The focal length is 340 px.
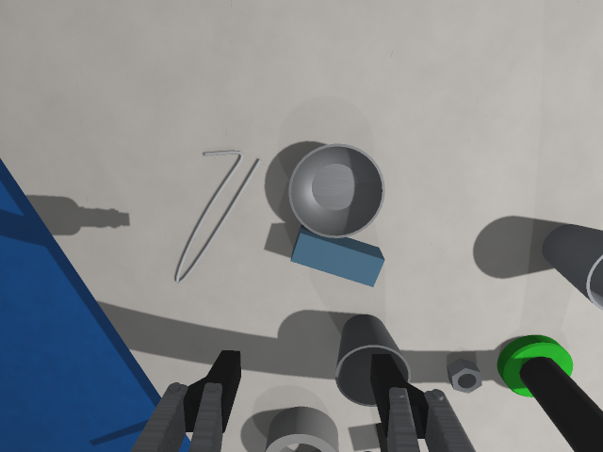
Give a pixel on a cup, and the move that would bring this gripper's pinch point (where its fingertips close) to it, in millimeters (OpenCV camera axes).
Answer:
[360, 361], offset (79, 118, 300)

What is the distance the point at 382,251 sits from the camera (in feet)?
1.435

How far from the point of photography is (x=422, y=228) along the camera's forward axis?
1.395 feet

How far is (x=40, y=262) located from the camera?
1208 mm

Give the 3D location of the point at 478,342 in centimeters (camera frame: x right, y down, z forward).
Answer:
(24.6, 16.2, 46.9)

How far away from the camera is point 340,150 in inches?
15.04

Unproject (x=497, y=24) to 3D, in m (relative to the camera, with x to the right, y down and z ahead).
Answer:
(0.206, -0.213, 0.355)

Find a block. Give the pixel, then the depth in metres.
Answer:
(338, 256), 0.397 metres

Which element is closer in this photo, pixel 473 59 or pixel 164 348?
pixel 473 59

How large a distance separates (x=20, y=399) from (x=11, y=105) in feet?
5.118

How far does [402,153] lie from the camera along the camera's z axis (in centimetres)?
39.9

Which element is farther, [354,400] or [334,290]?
[334,290]

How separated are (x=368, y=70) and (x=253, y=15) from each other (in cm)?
13.8

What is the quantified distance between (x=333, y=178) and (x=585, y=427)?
0.371m

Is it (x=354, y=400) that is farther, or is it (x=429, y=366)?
(x=429, y=366)

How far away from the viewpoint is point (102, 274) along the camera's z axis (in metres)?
0.470

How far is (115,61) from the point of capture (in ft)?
1.269

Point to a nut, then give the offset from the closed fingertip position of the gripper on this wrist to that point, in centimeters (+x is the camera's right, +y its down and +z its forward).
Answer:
(466, 380), offset (23.4, 15.3, 31.6)

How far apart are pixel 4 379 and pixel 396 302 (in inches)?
67.51

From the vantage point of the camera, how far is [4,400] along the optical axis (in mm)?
1412

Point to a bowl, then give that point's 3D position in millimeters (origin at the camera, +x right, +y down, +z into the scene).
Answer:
(336,190), at (43, -43, 413)
